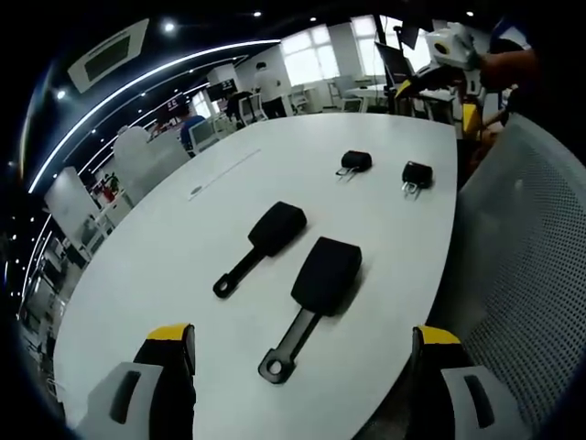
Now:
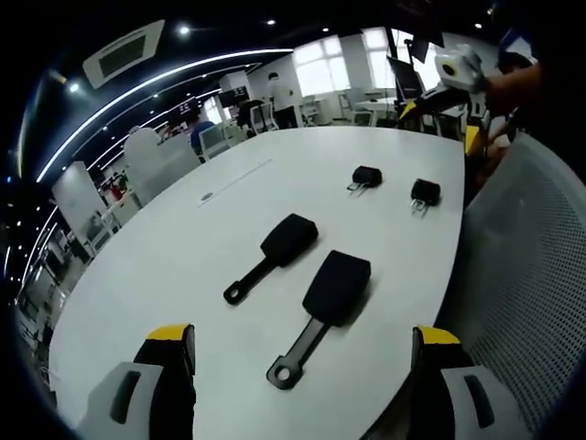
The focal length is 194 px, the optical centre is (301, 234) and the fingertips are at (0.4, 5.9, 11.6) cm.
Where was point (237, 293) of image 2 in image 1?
[226, 286]
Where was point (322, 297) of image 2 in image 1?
[312, 286]
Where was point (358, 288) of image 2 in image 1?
[349, 275]
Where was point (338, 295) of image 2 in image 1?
[327, 283]
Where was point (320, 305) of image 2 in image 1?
[310, 295]
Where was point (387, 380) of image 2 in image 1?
[383, 372]
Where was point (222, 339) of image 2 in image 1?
[214, 334]
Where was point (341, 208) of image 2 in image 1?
[330, 194]
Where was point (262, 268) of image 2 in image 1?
[250, 258]
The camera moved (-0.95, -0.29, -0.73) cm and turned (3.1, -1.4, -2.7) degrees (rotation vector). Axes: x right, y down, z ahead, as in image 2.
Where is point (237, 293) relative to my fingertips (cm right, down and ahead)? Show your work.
In image 1: (226, 286)
Lens distortion: small
With the camera's turn undone = (226, 286) rotated by (-3.1, 1.4, 2.7) degrees = (228, 293)
Shift in x = 228 - 237 = -9 px, too small to triangulate
Estimated depth ≈ 23.3 cm
Right of the camera ≈ -8.3 cm
Down from the camera ≈ 7.7 cm
Offset = (right, down, depth) - fingertips = (-8.3, 7.7, 23.3) - (0.4, 5.9, 11.6) = (-8.7, 1.8, 11.7) cm
Is that point where the fingertips would close? no
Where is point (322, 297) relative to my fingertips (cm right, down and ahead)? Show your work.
In image 1: (312, 286)
Lens distortion: small
With the camera's turn undone = (312, 286) rotated by (-3.1, 1.4, 2.7) degrees = (314, 298)
Shift in x = 314 - 322 = -8 px, too small to triangulate
Estimated depth ≈ 18.1 cm
Right of the camera ≈ 2.1 cm
Down from the camera ≈ 6.1 cm
Offset = (right, down, depth) - fingertips = (2.1, 6.1, 18.1) - (0.4, 5.9, 11.6) = (1.7, 0.2, 6.5) cm
Is that point where the fingertips would close? no
